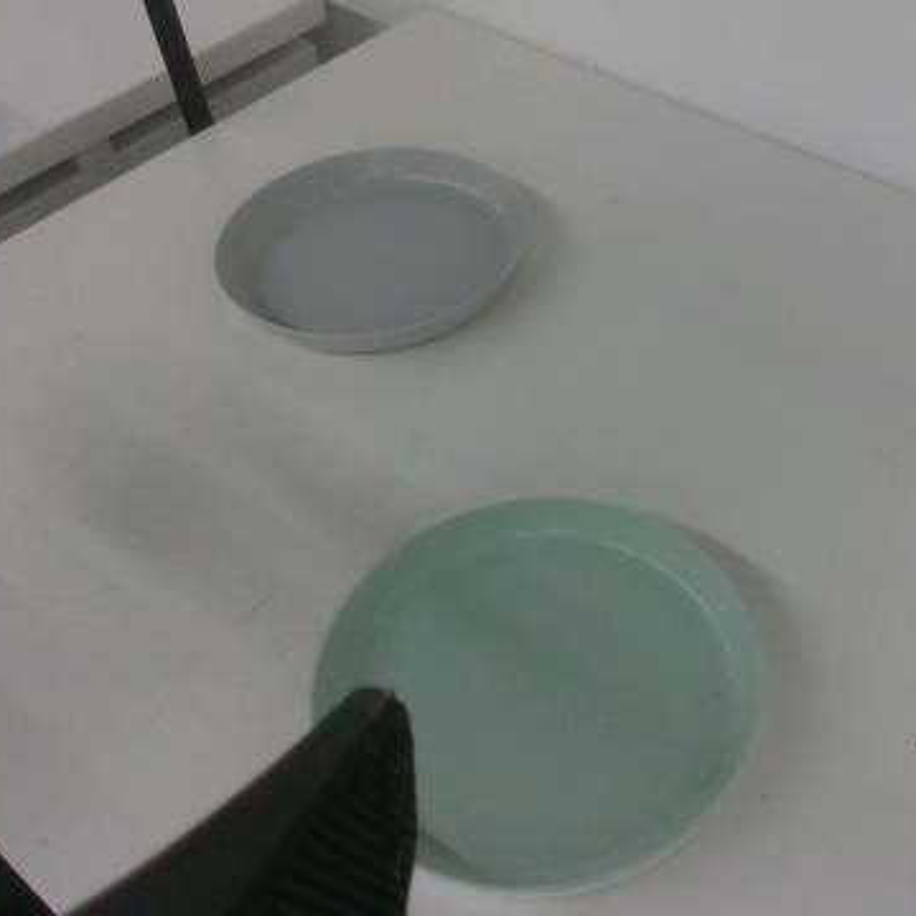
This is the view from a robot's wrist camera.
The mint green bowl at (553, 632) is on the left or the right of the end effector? left
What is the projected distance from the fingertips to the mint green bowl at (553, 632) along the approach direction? 0.353 meters
